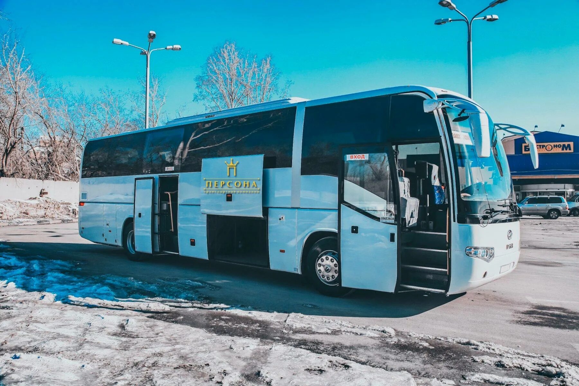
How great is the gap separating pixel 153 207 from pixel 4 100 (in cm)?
2572

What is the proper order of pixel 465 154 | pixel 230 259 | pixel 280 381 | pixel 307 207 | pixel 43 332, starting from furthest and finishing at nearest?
pixel 230 259
pixel 307 207
pixel 465 154
pixel 43 332
pixel 280 381

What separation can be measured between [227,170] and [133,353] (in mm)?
5057

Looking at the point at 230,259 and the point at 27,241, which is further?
the point at 27,241

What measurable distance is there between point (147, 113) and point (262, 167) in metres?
15.0

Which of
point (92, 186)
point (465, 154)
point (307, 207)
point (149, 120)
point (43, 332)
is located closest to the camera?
point (43, 332)

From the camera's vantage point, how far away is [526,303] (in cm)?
730

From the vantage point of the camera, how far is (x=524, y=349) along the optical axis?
5031 millimetres

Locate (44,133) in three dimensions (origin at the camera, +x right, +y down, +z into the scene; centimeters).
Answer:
(-1905, -459, 3406)

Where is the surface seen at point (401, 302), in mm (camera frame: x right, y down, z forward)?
(1885, 1842, 7363)

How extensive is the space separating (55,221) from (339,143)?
975 inches

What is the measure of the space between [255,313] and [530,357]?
3.59 meters

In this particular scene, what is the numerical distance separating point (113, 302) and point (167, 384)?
3435 millimetres

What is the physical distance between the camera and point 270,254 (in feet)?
27.9

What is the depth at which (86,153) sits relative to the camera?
1392cm

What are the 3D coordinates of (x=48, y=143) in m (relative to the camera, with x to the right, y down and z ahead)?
(-19.28, -3.98, 35.06)

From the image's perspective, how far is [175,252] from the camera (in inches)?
425

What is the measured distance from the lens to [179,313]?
6.43m

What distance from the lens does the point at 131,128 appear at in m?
41.5

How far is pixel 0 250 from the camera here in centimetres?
1257

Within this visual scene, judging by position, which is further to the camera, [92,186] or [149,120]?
[149,120]

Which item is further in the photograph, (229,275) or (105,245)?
(105,245)

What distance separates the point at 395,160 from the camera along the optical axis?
6820 mm
